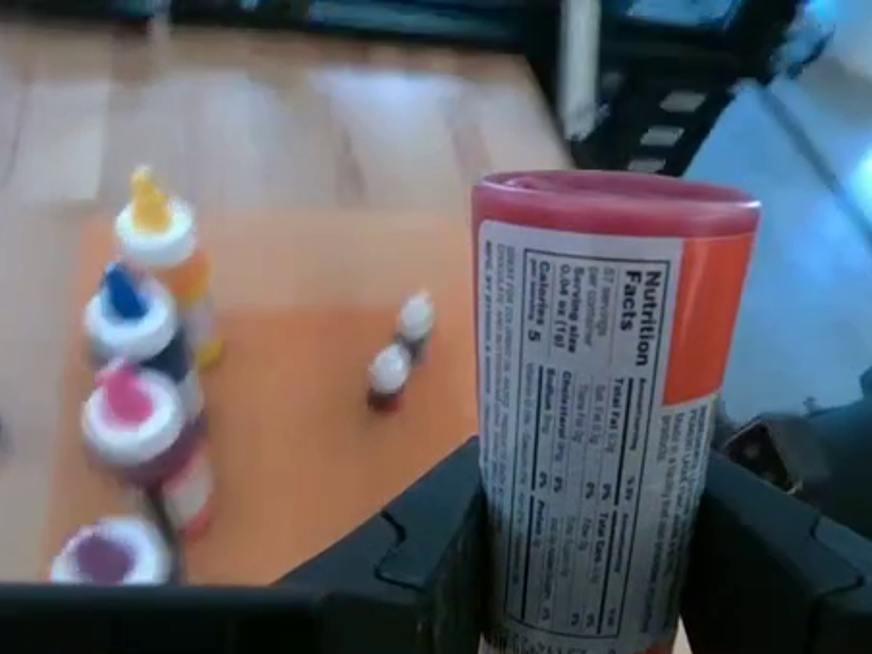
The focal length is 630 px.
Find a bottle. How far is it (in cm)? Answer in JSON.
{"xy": [139, 433], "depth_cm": 20.2}
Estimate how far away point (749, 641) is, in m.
0.067
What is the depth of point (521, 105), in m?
0.540
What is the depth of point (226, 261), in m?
0.368
